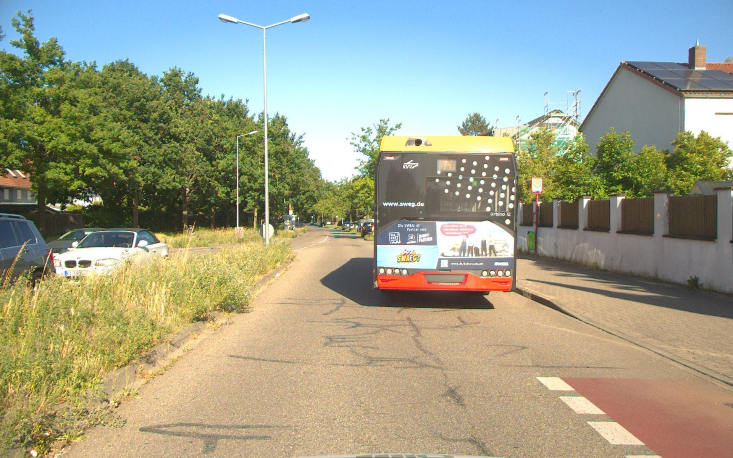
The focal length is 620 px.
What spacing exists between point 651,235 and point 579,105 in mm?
40811

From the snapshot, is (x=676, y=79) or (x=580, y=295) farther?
(x=676, y=79)

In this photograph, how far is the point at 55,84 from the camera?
36.5 metres

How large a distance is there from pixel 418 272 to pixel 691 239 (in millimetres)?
6936

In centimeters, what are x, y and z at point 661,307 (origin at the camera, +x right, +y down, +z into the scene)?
(510, 139, 1088)

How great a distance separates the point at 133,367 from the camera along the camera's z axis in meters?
5.94

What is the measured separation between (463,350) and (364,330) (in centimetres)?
182

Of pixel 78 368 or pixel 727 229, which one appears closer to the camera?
pixel 78 368

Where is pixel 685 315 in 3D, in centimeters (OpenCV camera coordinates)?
(515, 141, 1014)

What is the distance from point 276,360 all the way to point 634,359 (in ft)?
13.7

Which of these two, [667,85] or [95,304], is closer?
[95,304]

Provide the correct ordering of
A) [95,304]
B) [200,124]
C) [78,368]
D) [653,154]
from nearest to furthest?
[78,368], [95,304], [653,154], [200,124]

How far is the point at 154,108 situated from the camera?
159 ft

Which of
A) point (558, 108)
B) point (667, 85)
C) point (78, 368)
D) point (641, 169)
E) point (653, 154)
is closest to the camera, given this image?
point (78, 368)

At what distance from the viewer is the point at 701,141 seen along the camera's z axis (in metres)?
21.0

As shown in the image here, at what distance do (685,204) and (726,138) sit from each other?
38.6 ft

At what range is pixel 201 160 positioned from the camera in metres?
59.7

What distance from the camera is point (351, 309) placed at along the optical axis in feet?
36.6

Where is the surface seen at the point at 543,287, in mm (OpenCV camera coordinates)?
(3991, 1380, 14435)

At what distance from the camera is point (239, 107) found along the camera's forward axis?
2794 inches

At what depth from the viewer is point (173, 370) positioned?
6.41m

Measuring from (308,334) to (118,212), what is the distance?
5118 centimetres

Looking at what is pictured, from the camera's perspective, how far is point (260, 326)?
9.22m
